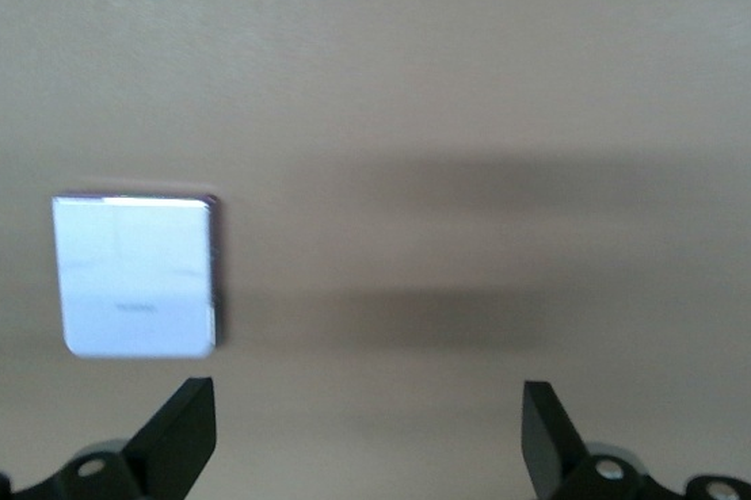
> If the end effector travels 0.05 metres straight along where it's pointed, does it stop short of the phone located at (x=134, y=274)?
Yes
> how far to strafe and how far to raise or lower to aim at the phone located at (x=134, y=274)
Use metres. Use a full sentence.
The planar move that aligns the end effector with the phone located at (x=134, y=274) is 0.128 metres left and 0.012 metres up.
